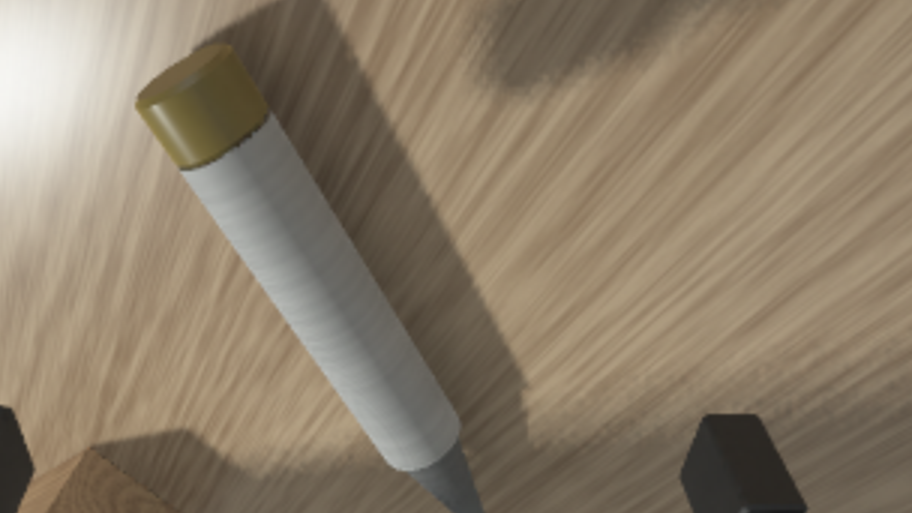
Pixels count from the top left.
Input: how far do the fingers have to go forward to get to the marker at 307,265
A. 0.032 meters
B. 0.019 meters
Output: A. 0.032 meters
